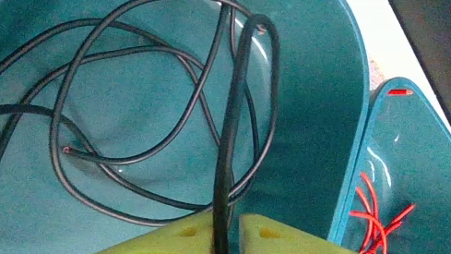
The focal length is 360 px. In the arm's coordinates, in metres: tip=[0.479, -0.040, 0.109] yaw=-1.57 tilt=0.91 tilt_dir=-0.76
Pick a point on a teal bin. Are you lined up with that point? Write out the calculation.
Teal bin: pixel (320, 92)
Going straight down, the gripper lands at: (106, 199)
Offset right in the image ≈ 0.115 m
Offset up in the image ≈ 0.055 m
Image right, in the arm's axes = (cos(yaw), sin(yaw)) = (cos(-1.57), sin(-1.57)) = (0.001, -1.000)
Image up, in the arm's axes = (-sin(yaw), cos(yaw)) = (1.000, 0.001)
Move = offset right × image right + offset up × image up = 0.115 × (0.001, -1.000) + 0.055 × (1.000, 0.001) = (0.055, -0.115) m
New position = tip + move = (0.479, -0.040) + (0.055, -0.115) = (0.534, -0.155) m
Length of the move = √(0.055² + (-0.115)²) = 0.127 m
Lined up (within 0.02 m)? 0.127 ≥ 0.02, so no
